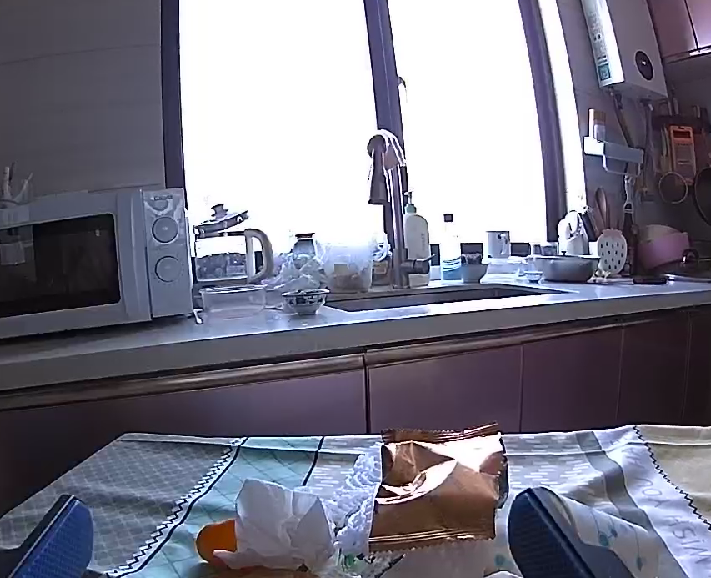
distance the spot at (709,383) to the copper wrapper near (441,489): 1.54 m
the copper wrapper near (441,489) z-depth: 0.26 m
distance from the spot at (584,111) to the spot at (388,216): 1.00 m
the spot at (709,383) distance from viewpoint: 1.33 m
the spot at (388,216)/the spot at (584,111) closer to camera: the spot at (388,216)
